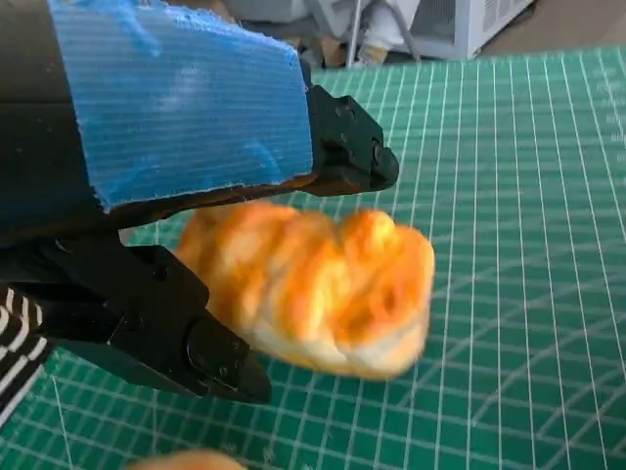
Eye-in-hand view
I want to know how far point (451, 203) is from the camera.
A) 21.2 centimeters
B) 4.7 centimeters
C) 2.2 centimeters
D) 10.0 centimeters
A
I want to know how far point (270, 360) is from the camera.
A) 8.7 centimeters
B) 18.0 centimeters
B
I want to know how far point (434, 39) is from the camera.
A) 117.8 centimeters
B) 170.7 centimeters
A
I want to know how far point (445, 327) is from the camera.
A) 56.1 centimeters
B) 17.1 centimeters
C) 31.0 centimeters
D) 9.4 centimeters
B
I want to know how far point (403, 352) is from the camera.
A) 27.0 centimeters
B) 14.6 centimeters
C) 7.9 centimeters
B
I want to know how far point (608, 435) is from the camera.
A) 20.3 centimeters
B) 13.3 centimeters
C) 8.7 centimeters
B
